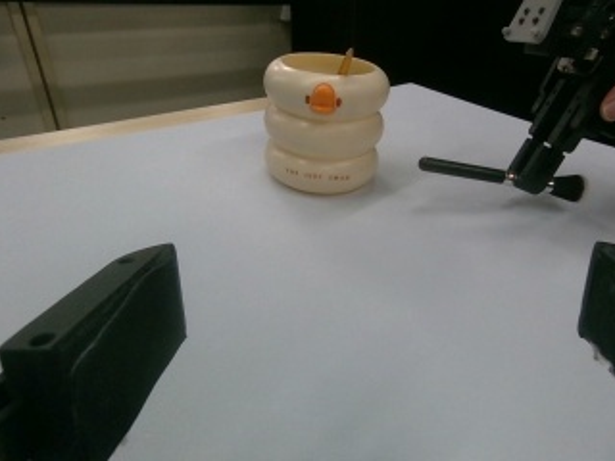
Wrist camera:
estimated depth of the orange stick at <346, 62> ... 12 in
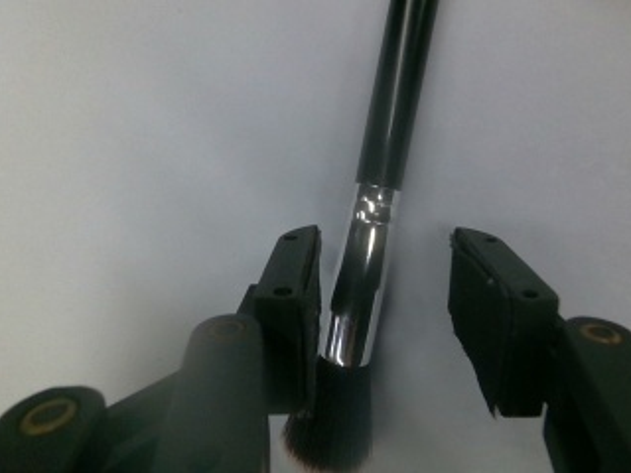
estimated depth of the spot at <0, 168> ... 6 in
